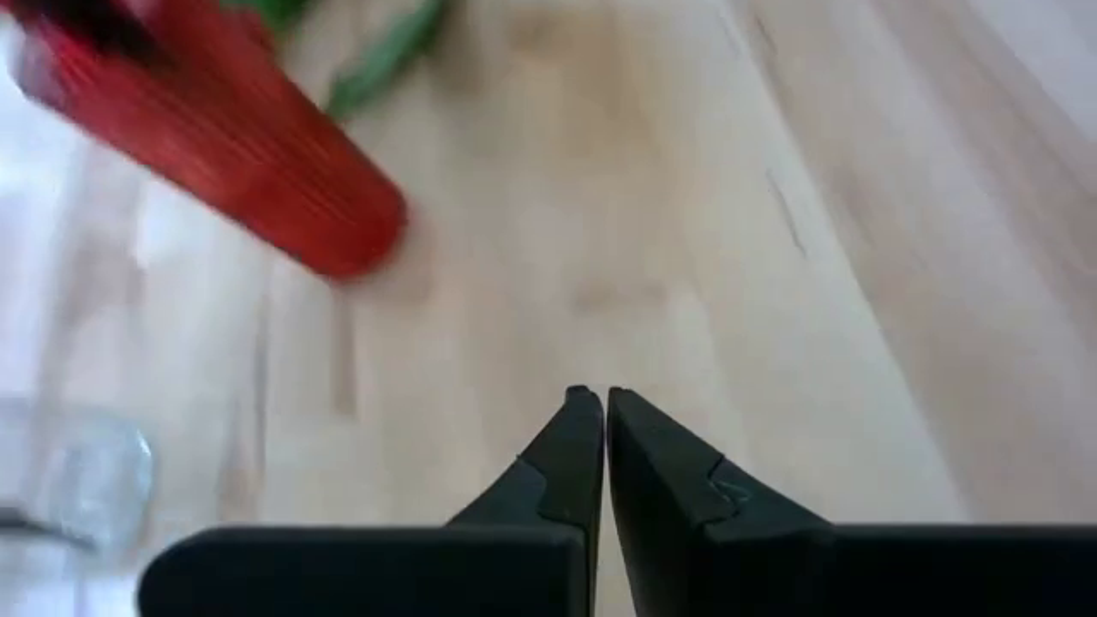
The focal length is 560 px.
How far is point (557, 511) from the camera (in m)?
0.061
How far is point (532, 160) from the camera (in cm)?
22.4
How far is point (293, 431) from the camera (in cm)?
21.3
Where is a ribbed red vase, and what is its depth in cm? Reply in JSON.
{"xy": [203, 113], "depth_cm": 15.3}
